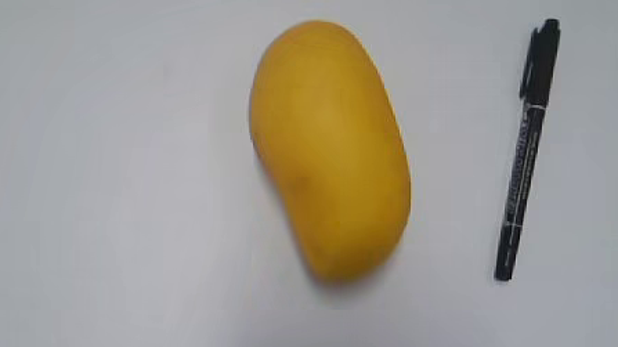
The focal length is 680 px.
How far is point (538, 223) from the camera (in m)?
0.349
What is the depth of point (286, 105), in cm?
28.6
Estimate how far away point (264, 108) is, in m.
0.293
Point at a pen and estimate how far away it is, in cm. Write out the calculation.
Position in the image: (544, 42)
Opposite edges: (498, 280), (548, 19)
Apparent size = √((548 − 498)² + (280 − 19)²) = 266 px
Physical size ≈ 13.8 cm
Depth = focal length × physical size / apparent size = 680 × 13.8 / 266 = 35.3 cm
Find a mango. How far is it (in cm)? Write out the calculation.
Position in the image: (326, 136)
Opposite edges: (282, 33), (384, 261)
Apparent size = √((384 − 282)² + (261 − 33)²) = 250 px
Physical size ≈ 11.0 cm
Depth = focal length × physical size / apparent size = 680 × 11.0 / 250 = 29.9 cm
